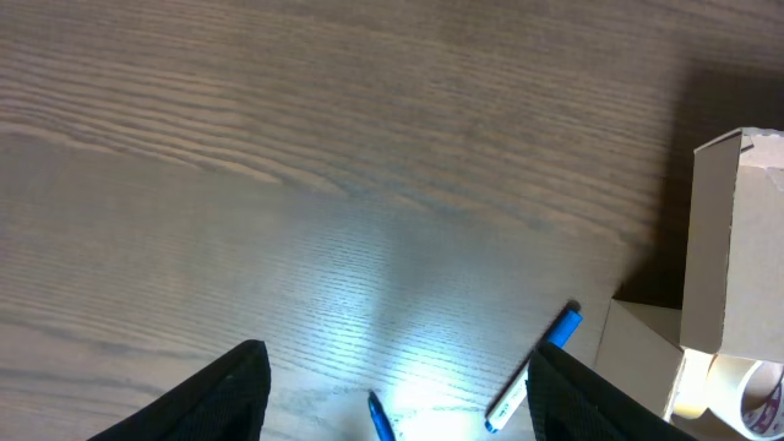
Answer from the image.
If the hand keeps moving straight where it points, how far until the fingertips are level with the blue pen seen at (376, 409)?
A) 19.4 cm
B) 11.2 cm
A
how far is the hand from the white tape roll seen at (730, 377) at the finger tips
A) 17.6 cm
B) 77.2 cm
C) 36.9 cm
C
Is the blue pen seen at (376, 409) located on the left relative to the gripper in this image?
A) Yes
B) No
A
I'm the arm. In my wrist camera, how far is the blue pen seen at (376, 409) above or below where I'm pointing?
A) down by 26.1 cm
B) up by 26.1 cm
A
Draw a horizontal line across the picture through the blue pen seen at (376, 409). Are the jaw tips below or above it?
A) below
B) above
B
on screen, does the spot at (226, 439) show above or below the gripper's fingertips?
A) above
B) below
B
